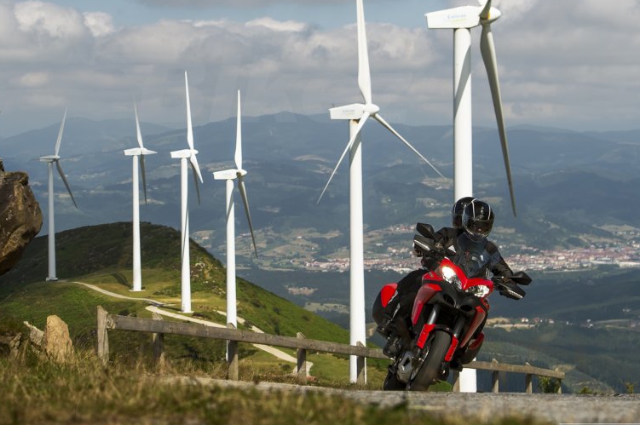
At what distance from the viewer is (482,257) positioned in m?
13.7

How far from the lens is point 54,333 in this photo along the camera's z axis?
703 inches

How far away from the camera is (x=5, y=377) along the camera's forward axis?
10489 millimetres

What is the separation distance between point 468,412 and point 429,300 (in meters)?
4.22

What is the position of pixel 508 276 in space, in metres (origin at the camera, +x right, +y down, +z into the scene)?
(2.67, 0.90, 14.00)

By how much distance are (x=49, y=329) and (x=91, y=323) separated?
37936 mm

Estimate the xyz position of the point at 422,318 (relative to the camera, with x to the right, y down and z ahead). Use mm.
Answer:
(1376, 1426, 13254)

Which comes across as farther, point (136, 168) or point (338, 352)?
point (136, 168)

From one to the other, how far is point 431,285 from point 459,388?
934 cm

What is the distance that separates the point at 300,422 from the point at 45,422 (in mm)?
2206

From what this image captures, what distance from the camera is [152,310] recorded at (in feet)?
201

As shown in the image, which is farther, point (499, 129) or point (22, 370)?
point (499, 129)

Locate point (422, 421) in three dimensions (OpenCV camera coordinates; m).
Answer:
(0.80, 1.65, 7.78)

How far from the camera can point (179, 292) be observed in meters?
75.6

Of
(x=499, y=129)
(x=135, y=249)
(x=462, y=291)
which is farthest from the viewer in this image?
(x=135, y=249)

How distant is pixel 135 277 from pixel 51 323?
56.8m

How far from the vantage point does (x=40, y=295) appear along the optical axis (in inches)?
2505

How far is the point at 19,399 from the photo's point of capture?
9.13 m

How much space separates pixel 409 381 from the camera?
1342 centimetres

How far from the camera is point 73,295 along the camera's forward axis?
64.2 m

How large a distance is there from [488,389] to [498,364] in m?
5.75

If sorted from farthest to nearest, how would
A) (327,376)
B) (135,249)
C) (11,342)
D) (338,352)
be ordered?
1. (135,249)
2. (327,376)
3. (338,352)
4. (11,342)
